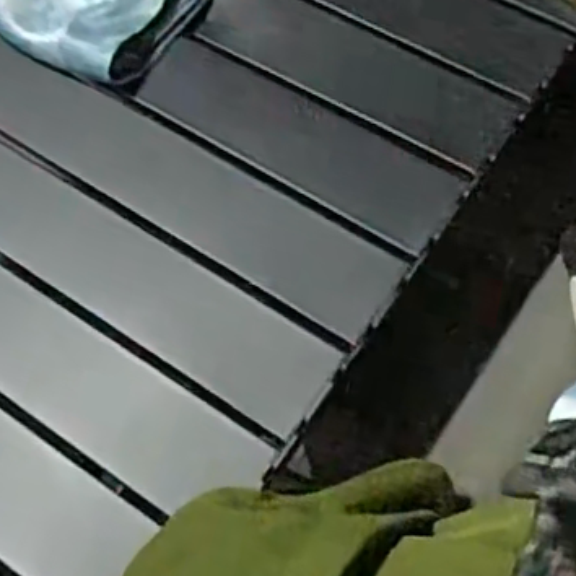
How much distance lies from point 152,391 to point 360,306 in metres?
0.113

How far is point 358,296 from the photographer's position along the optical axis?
465mm

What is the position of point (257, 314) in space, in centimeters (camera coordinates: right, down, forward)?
(-1.5, 1.3, 46.4)

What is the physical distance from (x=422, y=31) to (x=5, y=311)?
28.4cm

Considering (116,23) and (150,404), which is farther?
(116,23)

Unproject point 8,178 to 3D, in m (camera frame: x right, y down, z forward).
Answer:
(-0.157, -0.062, 0.514)

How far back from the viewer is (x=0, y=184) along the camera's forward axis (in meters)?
0.513

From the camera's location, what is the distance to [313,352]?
45.5 cm

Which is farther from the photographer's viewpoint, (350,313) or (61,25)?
(61,25)

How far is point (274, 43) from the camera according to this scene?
1.762 feet

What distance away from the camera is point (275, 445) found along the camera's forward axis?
1.437ft

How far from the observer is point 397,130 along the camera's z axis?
19.69 inches

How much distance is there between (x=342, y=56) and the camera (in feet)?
1.728

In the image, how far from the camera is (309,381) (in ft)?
1.474

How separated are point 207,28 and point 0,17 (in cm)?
12.4

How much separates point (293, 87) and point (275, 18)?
0.053 metres

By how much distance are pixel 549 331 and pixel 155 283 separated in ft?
0.722

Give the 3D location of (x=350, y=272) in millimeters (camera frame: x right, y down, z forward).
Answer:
(33, -8, 470)

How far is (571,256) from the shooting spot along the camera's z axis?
0.463 m

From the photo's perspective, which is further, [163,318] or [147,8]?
[147,8]

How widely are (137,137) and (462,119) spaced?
0.184 m
